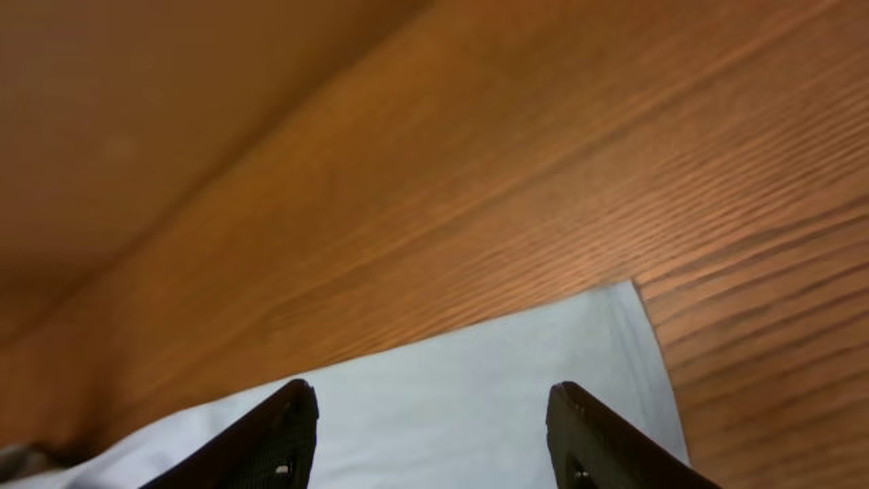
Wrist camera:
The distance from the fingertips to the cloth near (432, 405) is 0.189 metres.
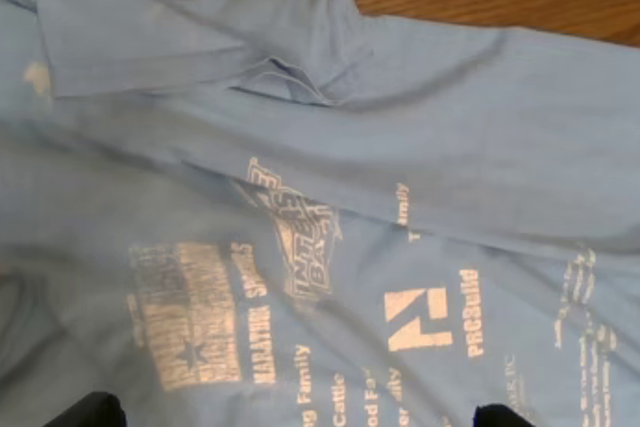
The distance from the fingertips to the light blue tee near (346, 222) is 0.264 metres.
